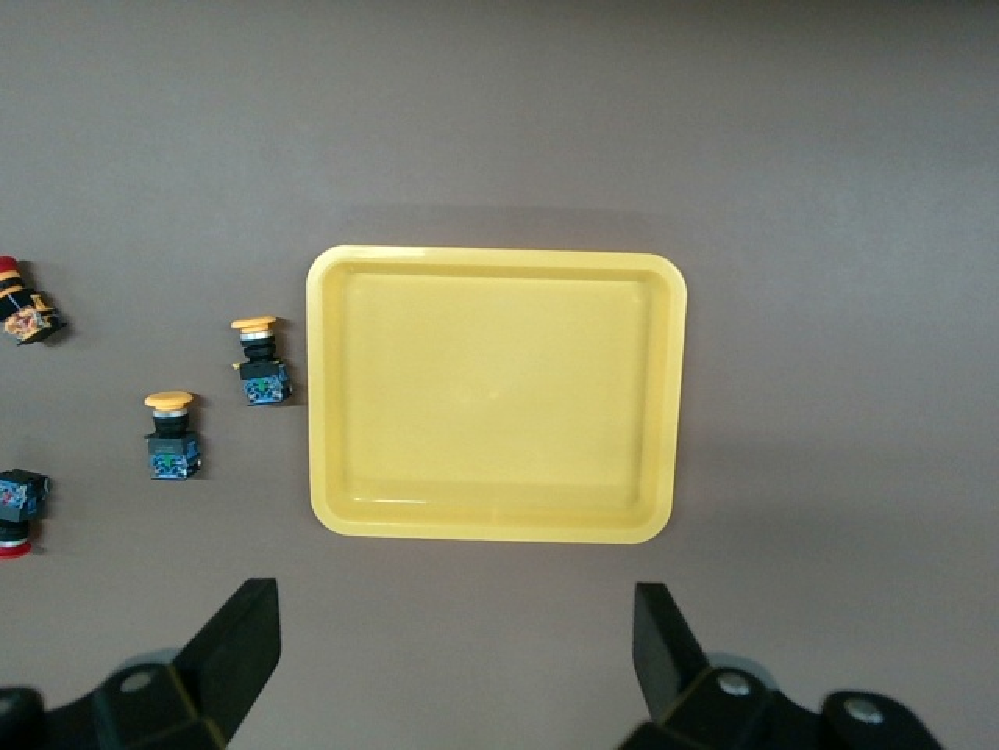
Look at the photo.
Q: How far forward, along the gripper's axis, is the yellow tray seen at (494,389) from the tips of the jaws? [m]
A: About 0.408 m.
